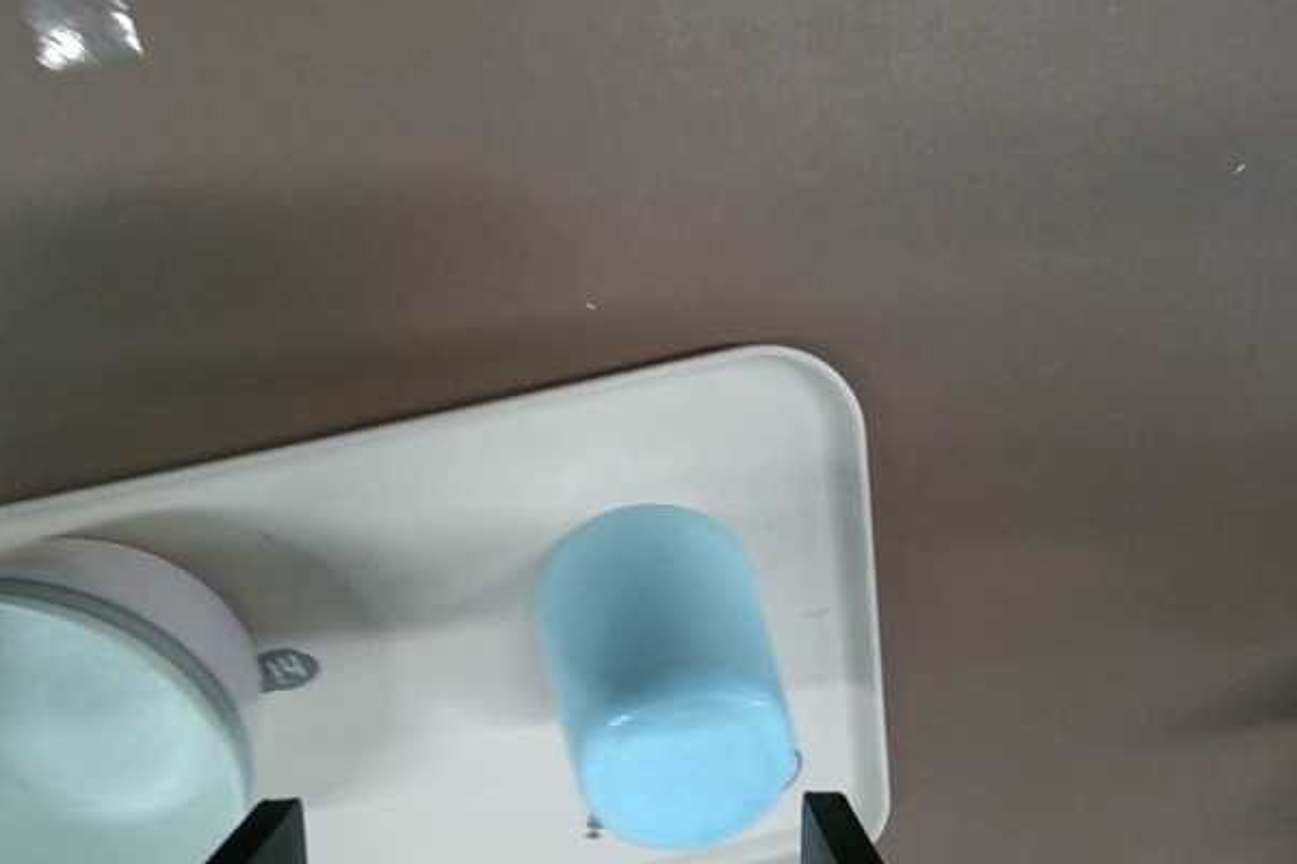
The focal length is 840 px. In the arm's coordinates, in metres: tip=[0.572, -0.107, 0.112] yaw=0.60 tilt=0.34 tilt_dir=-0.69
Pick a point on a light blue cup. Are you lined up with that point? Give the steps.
Light blue cup: pixel (650, 611)
Going straight down, the gripper lands at: (541, 538)
Error right in the picture ≈ 0.028 m
Error up in the picture ≈ 0.004 m
Picture right, in the arm's axes = (cos(yaw), sin(yaw)) = (cos(0.60), sin(0.60)) = (0.825, 0.565)
Picture up, in the arm's axes = (-sin(yaw), cos(yaw)) = (-0.565, 0.825)
Move = error right × picture right + error up × picture up = 0.028 × (0.825, 0.565) + 0.004 × (-0.565, 0.825) = (0.021, 0.019) m
New position = tip + move = (0.572, -0.107) + (0.021, 0.019) = (0.593, -0.088) m
Length of the move = √(0.021² + 0.019²) = 0.028 m
Lined up (within 0.02 m)? 0.028 ≥ 0.02, so no
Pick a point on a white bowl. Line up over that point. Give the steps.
White bowl: pixel (87, 678)
Going straight down, the gripper lands at: (541, 538)
Error right in the picture ≈ -0.139 m
Error up in the picture ≈ -0.028 m
Picture right, in the arm's axes = (cos(yaw), sin(yaw)) = (cos(0.60), sin(0.60)) = (0.825, 0.565)
Picture up, in the arm's axes = (-sin(yaw), cos(yaw)) = (-0.565, 0.825)
Move = error right × picture right + error up × picture up = -0.139 × (0.825, 0.565) + (-0.028) × (-0.565, 0.825) = (-0.099, -0.102) m
New position = tip + move = (0.572, -0.107) + (-0.099, -0.102) = (0.473, -0.209) m
Length of the move = √((-0.099)² + (-0.102)²) = 0.142 m
Lined up before moving (within 0.02 m)? 0.142 ≥ 0.02, so no
